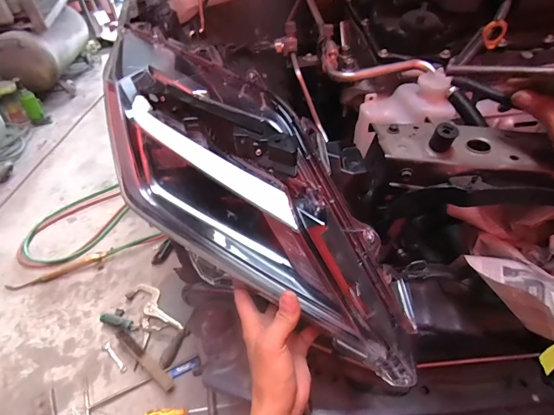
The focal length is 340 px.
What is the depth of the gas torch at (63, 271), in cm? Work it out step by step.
Edges: (7, 289), (107, 253)
True span parallel to the image plane ~ 37.0 cm
Apparent span = sqrt((107 - 7)**2 + (289 - 253)**2) = 106 px
Depth = focal length * true span / apparent span = 340 * 37.0 / 106 = 118.7 cm
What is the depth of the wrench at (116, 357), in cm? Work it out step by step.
Edges: (105, 343), (124, 372)
True span parallel to the image plane ~ 9.7 cm
Apparent span = sqrt((124 - 105)**2 + (372 - 343)**2) = 35 px
Depth = focal length * true span / apparent span = 340 * 9.7 / 35 = 94.2 cm
